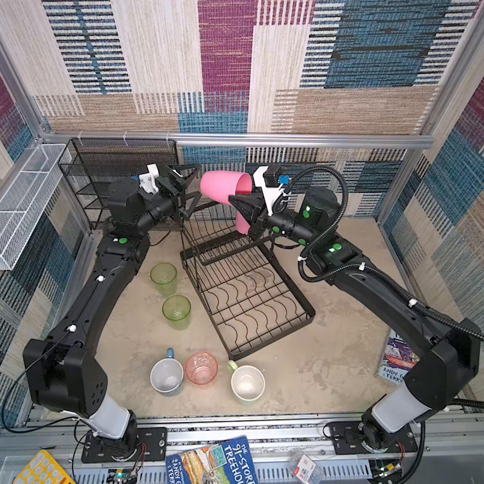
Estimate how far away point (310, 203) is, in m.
0.536
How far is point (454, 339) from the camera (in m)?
0.483
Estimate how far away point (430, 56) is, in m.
0.817
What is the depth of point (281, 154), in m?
1.054
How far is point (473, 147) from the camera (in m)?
0.801
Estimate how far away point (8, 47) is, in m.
0.777
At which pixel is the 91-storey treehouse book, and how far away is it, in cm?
(226, 462), 70.3 cm
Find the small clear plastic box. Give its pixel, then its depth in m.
(303, 467), 0.699 m
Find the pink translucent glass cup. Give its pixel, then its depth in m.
(201, 367), 0.862 m
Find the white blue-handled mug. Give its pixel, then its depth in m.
(166, 374), 0.829 m
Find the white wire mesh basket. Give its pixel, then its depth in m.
(7, 226), 0.751 m
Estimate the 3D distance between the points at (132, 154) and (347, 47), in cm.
70.0
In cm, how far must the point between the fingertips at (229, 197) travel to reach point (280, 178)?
14.4
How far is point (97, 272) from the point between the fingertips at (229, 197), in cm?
31.2
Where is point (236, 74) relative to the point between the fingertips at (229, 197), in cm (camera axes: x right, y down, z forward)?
2.3, -36.4, 16.3
